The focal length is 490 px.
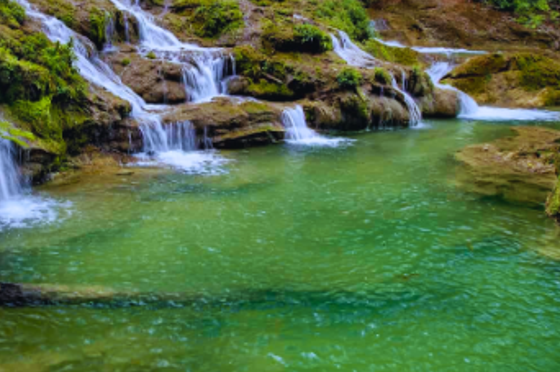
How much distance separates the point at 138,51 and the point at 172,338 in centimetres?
1003

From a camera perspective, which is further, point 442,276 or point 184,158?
point 184,158

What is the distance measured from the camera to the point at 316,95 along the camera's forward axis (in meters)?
13.6

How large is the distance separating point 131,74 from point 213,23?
3952 millimetres

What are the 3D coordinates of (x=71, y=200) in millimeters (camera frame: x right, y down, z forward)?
(-3057, 212, 6899)

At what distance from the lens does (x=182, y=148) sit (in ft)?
34.3

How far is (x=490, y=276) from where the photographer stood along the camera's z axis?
4973 mm

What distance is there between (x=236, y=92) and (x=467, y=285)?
930cm

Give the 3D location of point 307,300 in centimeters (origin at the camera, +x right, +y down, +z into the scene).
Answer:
(21, 99, 438)

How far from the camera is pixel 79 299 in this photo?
4.11 metres

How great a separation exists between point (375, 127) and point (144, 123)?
6.81m

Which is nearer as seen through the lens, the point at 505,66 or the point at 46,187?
the point at 46,187

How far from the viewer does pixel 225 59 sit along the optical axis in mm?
13079

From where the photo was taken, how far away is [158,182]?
802 cm

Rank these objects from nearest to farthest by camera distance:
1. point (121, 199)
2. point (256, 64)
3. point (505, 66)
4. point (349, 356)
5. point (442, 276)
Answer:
point (349, 356), point (442, 276), point (121, 199), point (256, 64), point (505, 66)

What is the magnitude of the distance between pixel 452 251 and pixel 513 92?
15438 mm

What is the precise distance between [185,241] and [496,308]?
10.3 ft

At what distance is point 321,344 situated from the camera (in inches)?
146

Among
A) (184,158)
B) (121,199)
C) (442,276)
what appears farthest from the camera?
(184,158)

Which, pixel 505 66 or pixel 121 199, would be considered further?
pixel 505 66

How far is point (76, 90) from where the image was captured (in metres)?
8.97

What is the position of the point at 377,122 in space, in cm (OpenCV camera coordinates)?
(264, -180, 1407)

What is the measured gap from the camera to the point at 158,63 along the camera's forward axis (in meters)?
11.8
